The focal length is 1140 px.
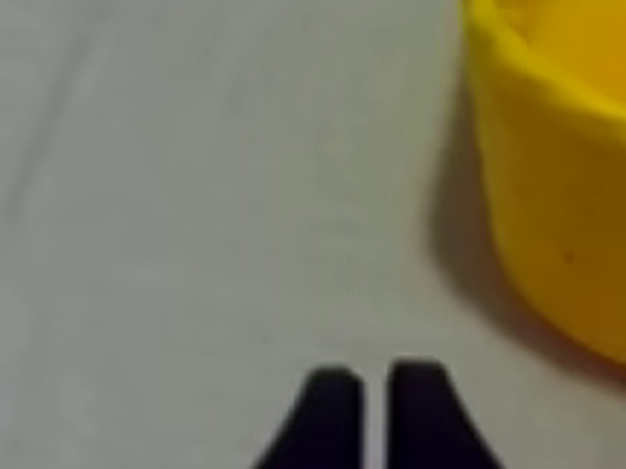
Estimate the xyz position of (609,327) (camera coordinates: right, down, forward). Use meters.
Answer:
(0.078, 0.025, 0.294)

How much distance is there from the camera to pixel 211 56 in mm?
373

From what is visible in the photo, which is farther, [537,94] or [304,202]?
[304,202]

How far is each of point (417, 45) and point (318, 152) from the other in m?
0.063

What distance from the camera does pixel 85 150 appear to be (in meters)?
0.343

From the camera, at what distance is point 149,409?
291mm

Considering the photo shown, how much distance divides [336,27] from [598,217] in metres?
0.156

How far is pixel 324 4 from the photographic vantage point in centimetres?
39.6

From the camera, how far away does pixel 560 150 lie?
0.825 ft

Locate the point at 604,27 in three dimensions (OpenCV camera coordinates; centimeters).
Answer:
(10.6, -7.5, 39.9)

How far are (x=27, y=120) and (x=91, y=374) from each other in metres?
0.094

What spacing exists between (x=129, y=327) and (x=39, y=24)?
12.6cm

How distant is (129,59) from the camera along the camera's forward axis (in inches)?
14.52

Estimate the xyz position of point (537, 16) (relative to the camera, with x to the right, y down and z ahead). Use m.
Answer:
(0.080, -0.078, 0.393)

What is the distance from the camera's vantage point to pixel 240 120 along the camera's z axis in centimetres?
35.7

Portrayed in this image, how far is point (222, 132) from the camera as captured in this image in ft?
1.156

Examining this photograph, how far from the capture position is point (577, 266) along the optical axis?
0.923ft

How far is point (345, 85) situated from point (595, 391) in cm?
13.2

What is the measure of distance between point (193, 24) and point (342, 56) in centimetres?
5.2
